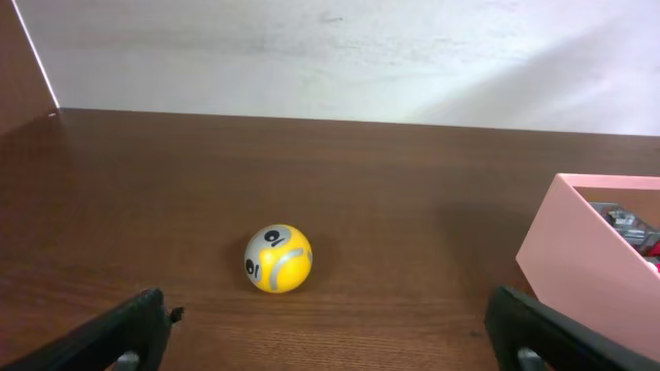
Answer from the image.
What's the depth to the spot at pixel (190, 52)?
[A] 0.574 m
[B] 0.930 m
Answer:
A
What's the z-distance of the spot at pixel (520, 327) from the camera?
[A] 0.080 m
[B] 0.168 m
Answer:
A
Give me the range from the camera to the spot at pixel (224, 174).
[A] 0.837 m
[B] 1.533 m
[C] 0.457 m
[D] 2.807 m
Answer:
C
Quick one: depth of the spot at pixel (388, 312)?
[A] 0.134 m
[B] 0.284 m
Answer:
B
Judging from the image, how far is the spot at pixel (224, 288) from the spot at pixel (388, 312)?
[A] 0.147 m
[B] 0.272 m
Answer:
A
